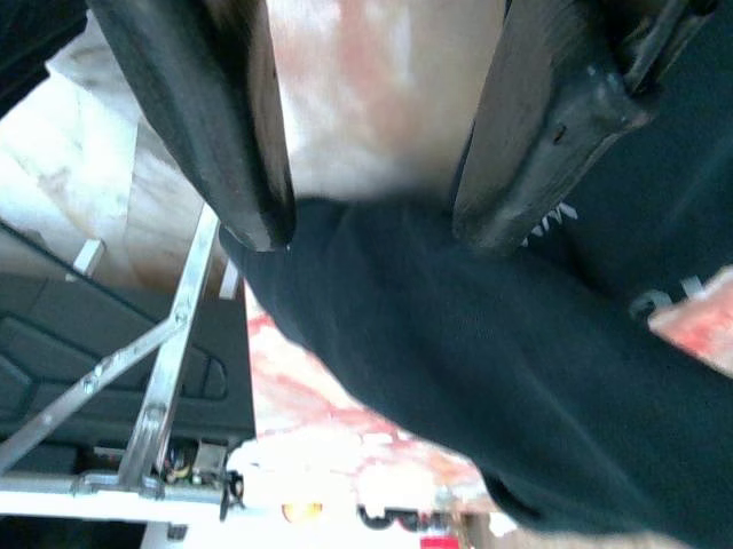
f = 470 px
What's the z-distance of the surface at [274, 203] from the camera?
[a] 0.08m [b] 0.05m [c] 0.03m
a
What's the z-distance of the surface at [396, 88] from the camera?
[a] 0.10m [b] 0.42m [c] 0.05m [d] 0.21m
d
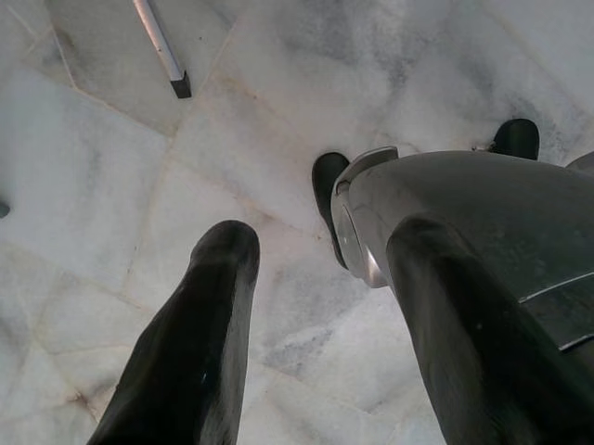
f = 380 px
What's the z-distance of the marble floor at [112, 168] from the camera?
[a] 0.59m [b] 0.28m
a
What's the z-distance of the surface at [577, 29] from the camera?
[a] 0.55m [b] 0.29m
a
